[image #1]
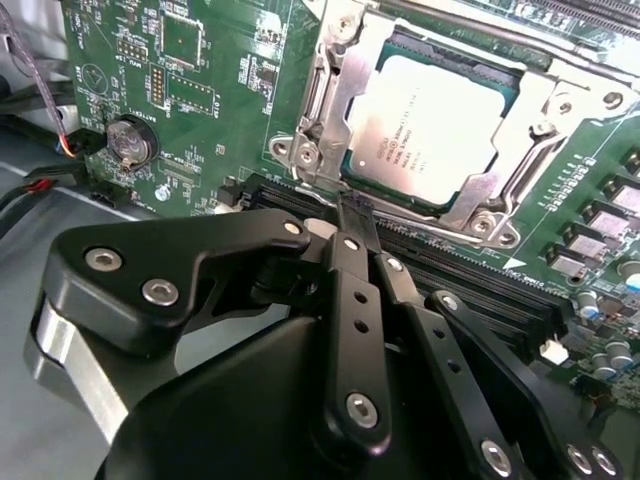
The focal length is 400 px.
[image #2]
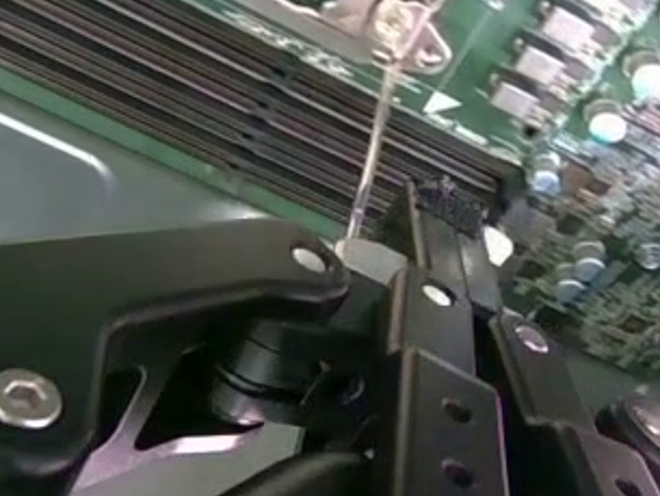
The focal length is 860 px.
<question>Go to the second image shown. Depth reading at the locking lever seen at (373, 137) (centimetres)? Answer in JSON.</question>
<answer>{"result_cm": 21}</answer>
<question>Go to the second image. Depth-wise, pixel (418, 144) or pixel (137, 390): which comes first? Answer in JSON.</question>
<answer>{"result": "pixel (137, 390)"}</answer>
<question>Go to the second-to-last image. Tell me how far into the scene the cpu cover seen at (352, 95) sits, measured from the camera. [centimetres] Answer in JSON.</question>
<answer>{"result_cm": 13}</answer>
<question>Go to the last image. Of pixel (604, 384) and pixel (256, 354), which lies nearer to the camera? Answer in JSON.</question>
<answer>{"result": "pixel (256, 354)"}</answer>
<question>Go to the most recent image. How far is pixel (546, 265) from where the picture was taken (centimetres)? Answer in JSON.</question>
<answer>{"result_cm": 24}</answer>
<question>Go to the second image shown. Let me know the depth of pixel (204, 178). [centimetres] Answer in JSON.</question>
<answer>{"result_cm": 23}</answer>
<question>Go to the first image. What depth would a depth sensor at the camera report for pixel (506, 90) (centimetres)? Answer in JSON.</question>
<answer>{"result_cm": 12}</answer>
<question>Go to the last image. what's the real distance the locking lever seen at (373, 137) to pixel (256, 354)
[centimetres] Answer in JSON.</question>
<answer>{"result_cm": 11}</answer>
